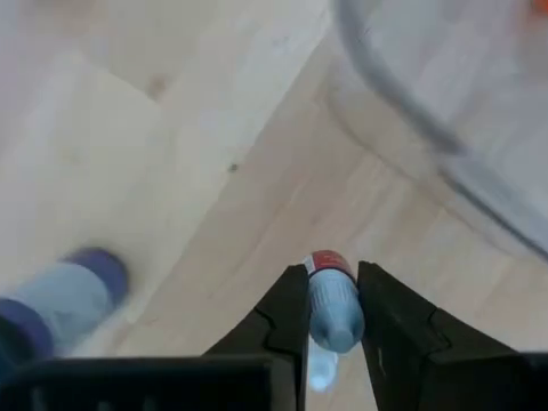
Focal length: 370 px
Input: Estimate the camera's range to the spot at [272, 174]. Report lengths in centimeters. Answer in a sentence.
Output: Measured from the camera, the spot at [272, 174] is 17.5 centimeters away.
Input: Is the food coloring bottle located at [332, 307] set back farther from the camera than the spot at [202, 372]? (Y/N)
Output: Y
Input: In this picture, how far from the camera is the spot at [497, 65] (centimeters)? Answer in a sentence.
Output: In this image, the depth of the spot at [497, 65] is roughly 16.6 centimeters.
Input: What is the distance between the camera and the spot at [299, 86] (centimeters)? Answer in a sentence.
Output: The distance between the lens and the spot at [299, 86] is 17.1 centimeters.
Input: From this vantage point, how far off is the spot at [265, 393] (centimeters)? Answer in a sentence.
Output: The spot at [265, 393] is at a depth of 3.6 centimeters.
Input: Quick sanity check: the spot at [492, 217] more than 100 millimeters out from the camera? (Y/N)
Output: Y
